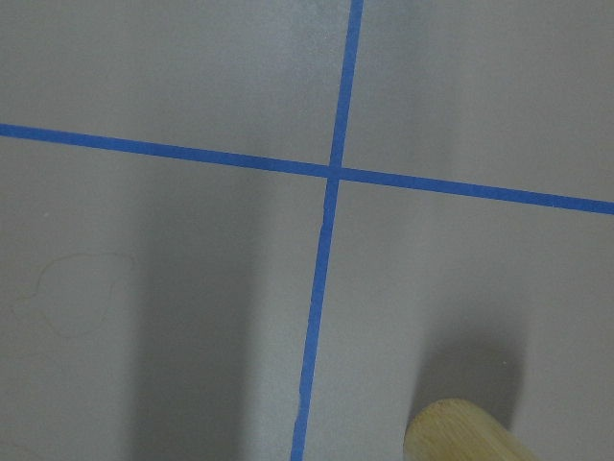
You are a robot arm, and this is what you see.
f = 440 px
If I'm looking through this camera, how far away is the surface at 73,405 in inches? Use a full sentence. From the viewpoint of this photo, the surface at 73,405 is 14.2 in away.
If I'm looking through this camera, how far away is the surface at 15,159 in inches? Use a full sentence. From the viewpoint of this photo, the surface at 15,159 is 14.3 in away.
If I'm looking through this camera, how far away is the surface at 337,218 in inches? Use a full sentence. From the viewpoint of this photo, the surface at 337,218 is 14.3 in away.
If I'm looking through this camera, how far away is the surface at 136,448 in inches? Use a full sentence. From the viewpoint of this photo, the surface at 136,448 is 14.2 in away.
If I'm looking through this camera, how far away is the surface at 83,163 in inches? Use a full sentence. From the viewpoint of this photo, the surface at 83,163 is 14.3 in away.
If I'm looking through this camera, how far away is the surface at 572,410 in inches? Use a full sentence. From the viewpoint of this photo, the surface at 572,410 is 14.2 in away.
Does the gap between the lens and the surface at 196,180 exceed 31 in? no
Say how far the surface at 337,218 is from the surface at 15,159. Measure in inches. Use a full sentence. Going straight from the surface at 337,218 to the surface at 15,159 covers 10.6 in.
